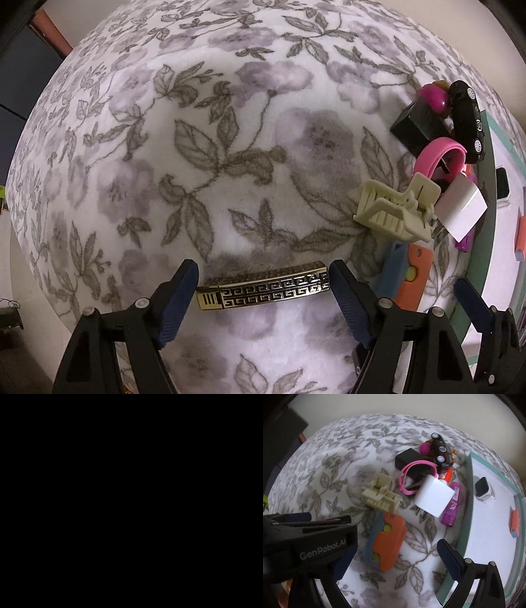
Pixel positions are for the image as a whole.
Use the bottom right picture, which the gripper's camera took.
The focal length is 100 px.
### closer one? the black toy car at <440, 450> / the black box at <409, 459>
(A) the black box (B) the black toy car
B

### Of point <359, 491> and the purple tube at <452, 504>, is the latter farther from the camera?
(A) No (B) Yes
A

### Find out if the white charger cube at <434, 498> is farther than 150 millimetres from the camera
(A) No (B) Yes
A

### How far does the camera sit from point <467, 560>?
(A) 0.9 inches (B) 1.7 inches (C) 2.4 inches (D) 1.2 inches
C

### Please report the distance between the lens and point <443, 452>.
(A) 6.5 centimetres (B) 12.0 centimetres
B

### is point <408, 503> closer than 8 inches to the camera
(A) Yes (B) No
A

